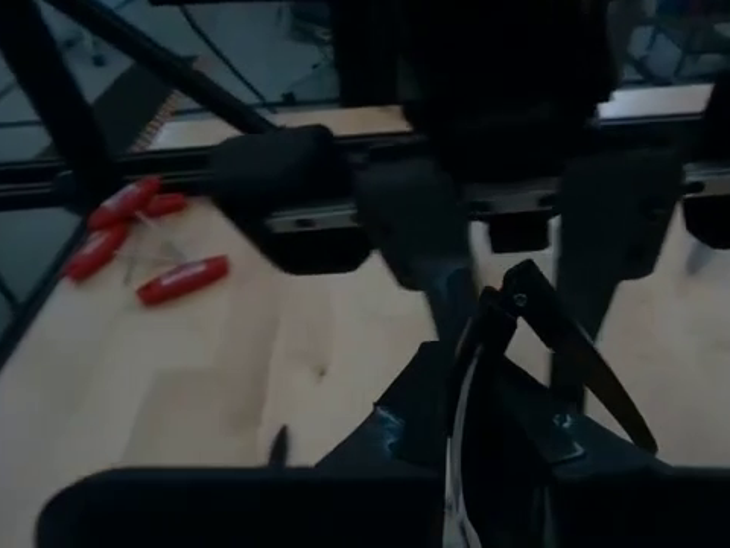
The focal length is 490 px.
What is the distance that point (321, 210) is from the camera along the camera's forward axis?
163 millimetres

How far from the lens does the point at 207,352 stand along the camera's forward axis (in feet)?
1.252

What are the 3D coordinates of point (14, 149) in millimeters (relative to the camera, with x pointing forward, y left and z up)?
(2368, 1577, 560)

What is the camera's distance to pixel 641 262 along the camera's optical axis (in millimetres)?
137

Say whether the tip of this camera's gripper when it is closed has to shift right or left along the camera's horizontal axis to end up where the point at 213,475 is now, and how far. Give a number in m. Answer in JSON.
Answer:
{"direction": "left", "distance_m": 0.031}

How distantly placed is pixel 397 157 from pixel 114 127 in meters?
2.600

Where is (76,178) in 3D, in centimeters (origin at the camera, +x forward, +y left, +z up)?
(51.5, 28.4, 9.4)

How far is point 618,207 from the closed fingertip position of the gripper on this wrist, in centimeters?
5.5

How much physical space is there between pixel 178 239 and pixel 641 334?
0.413m

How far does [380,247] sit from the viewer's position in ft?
0.469

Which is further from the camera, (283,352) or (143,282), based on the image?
(143,282)

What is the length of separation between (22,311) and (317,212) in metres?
0.381

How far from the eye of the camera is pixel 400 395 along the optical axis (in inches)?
3.06

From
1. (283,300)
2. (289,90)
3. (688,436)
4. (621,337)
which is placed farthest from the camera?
(289,90)

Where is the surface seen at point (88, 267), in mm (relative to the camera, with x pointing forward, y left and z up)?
(456, 242, 6)

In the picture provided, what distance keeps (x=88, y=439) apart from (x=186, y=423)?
0.063 metres

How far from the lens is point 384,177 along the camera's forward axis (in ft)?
0.448

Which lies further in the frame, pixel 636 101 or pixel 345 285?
pixel 636 101

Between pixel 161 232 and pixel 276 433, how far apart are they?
10.50 inches

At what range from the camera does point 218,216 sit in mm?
512

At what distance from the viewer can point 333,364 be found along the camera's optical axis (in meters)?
0.358

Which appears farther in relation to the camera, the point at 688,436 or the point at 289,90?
the point at 289,90

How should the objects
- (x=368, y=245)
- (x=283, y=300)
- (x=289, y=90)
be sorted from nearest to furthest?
(x=368, y=245) < (x=283, y=300) < (x=289, y=90)

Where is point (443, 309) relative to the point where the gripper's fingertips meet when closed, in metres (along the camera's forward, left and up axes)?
(0.019, 0.000, 0.010)

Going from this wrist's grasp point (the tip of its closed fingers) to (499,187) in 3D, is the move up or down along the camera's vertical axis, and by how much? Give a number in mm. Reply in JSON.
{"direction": "up", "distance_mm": 45}

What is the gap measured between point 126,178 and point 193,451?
338mm

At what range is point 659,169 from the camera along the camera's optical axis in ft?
0.369
